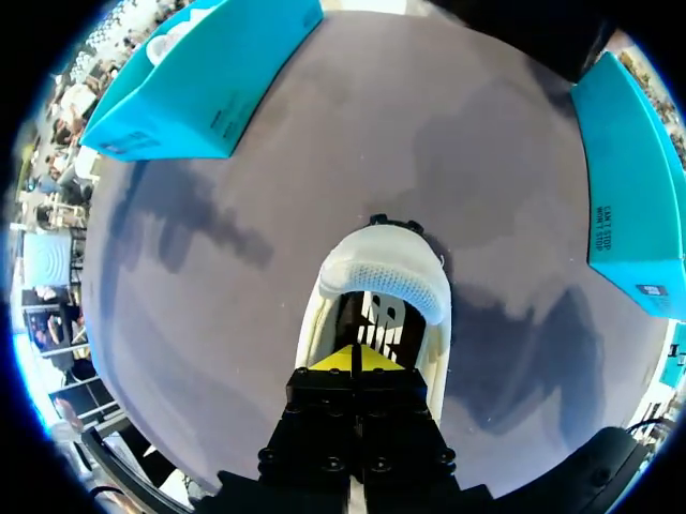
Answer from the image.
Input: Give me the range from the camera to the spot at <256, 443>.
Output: 0.188 m
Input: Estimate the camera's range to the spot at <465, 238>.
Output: 0.172 m
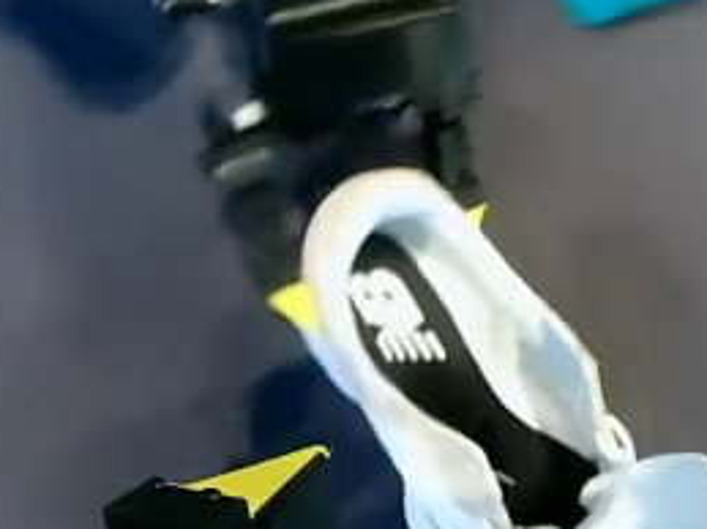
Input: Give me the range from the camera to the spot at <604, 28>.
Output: 0.367 m
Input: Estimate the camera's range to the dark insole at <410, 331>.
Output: 0.285 m
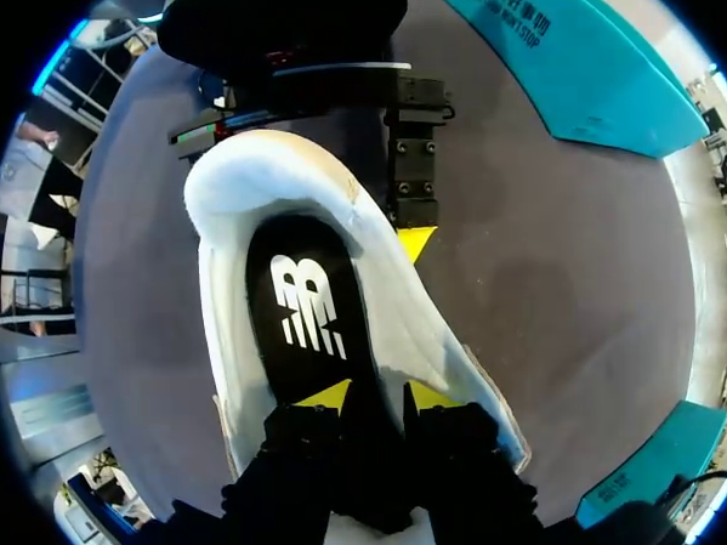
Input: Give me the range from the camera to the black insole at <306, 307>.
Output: 0.126 m
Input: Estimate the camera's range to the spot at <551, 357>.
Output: 0.150 m
